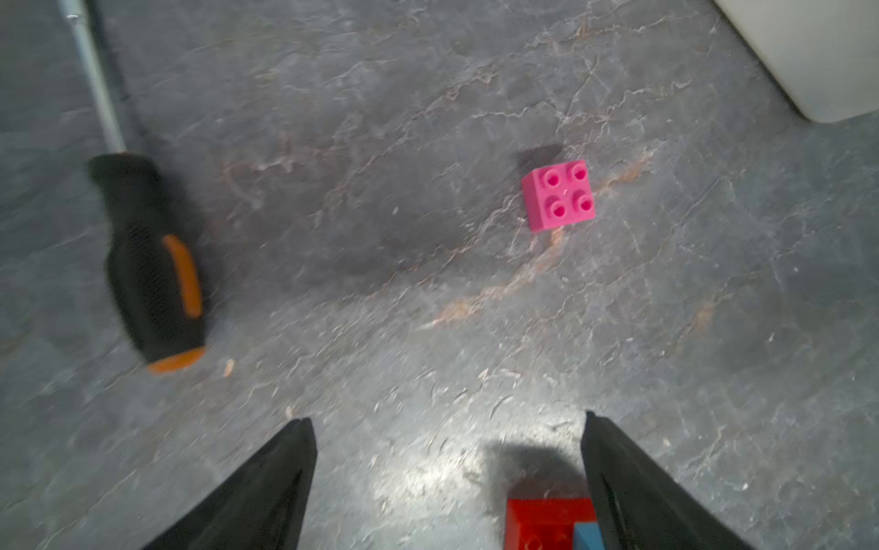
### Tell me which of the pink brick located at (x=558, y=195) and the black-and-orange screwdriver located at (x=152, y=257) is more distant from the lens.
the pink brick

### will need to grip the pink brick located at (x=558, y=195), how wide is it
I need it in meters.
about 0.033 meters

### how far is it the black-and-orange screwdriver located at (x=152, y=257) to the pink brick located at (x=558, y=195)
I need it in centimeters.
about 16.8 centimeters

